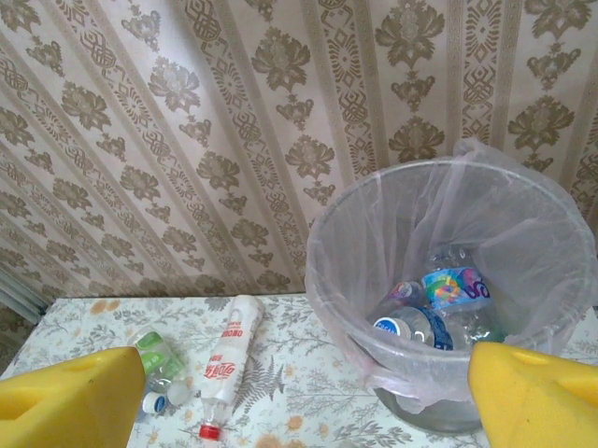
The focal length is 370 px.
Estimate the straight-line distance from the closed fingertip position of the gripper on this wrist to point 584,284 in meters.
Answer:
0.306

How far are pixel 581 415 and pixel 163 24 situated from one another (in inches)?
18.49

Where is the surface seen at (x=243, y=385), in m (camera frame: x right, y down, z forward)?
(-0.098, 0.272, 0.607)

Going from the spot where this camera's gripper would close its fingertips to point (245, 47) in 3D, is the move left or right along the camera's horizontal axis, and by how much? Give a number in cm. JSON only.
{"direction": "left", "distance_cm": 6.5}

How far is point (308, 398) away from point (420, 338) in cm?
30.8

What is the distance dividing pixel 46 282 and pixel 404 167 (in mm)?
848

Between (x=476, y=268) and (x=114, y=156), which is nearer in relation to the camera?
(x=476, y=268)

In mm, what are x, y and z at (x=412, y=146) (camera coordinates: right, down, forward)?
(143, -101, 472)

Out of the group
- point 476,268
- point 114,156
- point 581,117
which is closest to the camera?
point 581,117

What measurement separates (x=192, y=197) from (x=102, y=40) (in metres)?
0.245

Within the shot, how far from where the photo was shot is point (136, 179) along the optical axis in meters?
0.576

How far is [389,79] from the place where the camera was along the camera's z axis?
1.360ft

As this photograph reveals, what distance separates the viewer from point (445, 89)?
16.28 inches

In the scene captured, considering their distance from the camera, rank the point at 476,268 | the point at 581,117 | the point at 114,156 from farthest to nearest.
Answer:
1. the point at 114,156
2. the point at 476,268
3. the point at 581,117

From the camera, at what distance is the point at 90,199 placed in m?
0.622

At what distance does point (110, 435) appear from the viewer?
7.9 cm

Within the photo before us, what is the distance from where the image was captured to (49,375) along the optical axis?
7.4 centimetres

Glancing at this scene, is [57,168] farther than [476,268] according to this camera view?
Yes

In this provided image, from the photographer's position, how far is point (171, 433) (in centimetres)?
58.1

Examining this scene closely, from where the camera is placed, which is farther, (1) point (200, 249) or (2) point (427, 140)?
(1) point (200, 249)

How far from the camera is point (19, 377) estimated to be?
0.240 feet

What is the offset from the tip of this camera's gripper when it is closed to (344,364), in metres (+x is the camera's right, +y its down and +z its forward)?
(0.068, 0.192, 0.496)

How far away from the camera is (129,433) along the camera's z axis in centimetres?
8.8

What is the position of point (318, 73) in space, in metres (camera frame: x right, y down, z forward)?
(0.019, -0.174, 0.419)

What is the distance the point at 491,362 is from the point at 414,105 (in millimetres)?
400

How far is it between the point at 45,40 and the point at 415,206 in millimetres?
502

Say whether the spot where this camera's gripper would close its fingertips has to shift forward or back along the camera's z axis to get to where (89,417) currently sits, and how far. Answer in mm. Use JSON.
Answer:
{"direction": "back", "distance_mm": 22}
